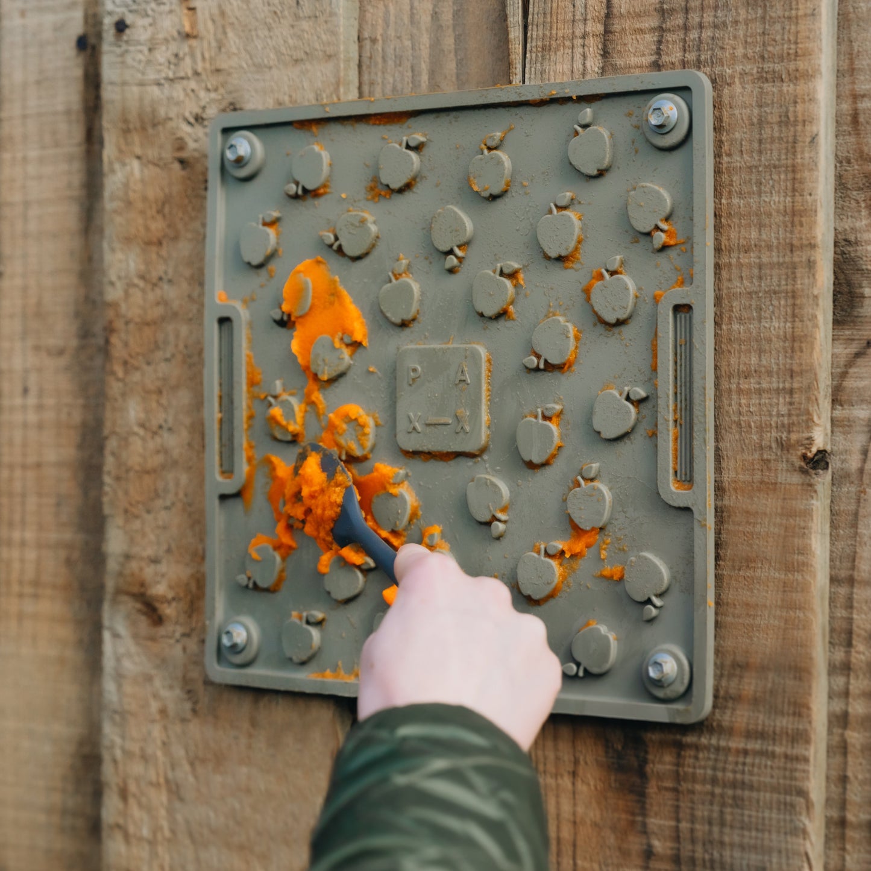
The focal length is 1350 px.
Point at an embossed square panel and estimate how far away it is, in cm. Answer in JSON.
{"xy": [471, 376], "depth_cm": 69.2}
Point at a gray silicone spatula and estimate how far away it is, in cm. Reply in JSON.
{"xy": [351, 513], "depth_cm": 69.4}
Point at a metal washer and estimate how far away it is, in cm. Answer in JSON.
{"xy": [674, 131], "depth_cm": 65.6}
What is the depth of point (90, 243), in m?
0.80
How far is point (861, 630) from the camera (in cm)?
66.6
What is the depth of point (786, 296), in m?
0.66
